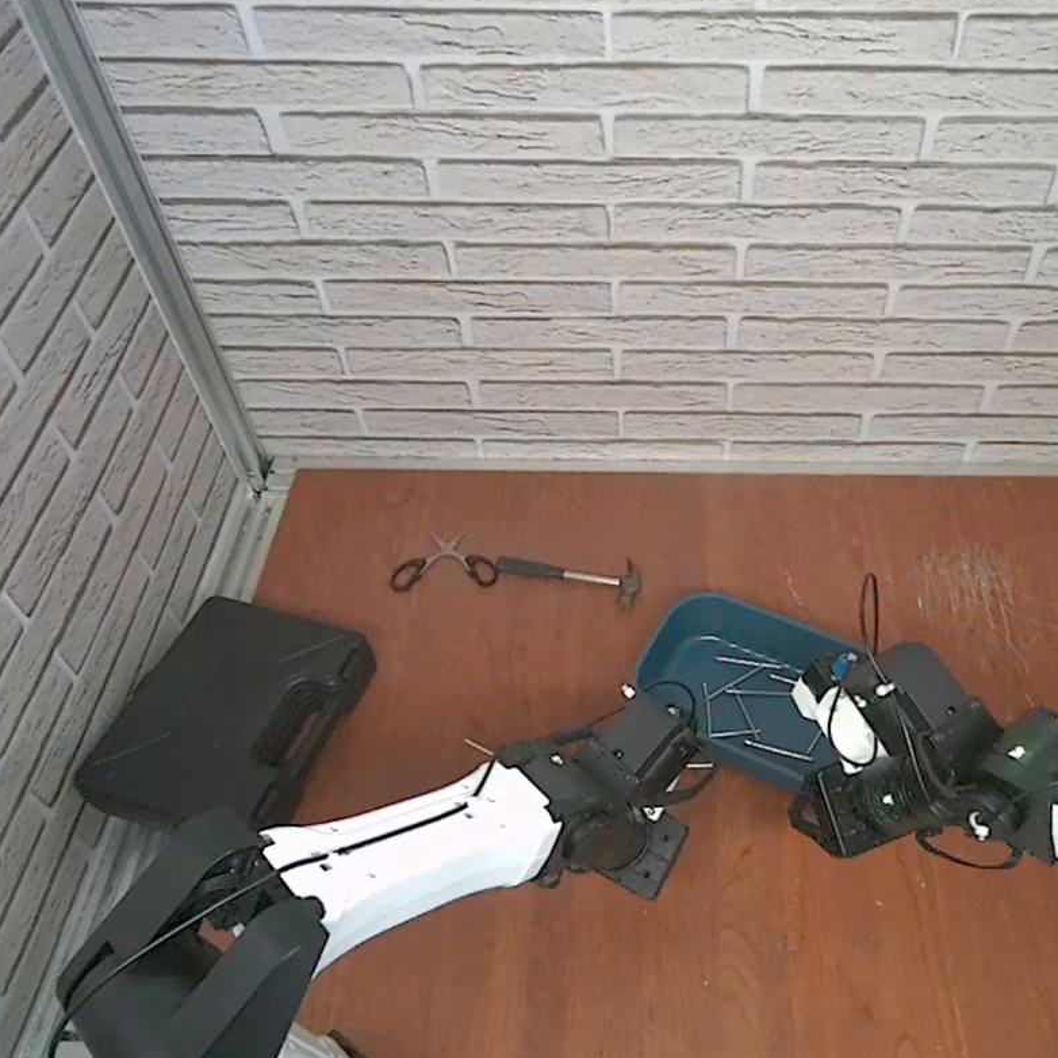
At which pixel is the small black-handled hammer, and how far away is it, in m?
(628, 585), 1.103 m
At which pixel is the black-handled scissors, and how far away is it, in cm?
(407, 575), 112.0 cm
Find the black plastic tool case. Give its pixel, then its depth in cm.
(238, 682), 96.5 cm
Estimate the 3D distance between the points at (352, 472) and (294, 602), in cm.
21.2
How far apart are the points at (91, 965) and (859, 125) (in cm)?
89.1
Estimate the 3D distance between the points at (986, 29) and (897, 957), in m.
0.82
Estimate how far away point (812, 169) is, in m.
0.97
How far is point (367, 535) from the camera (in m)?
1.17
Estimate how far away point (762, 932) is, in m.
0.88
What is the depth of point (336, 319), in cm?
110.9
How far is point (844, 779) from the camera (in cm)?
73.2
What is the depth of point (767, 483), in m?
1.22
